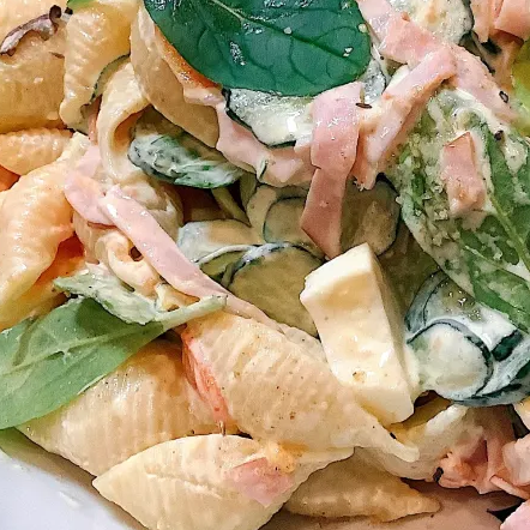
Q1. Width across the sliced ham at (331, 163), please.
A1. 0.8 cm.

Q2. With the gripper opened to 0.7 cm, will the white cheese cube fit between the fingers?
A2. No.

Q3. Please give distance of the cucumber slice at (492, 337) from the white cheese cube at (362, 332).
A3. 2.7 cm.

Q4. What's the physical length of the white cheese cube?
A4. 3.6 cm.

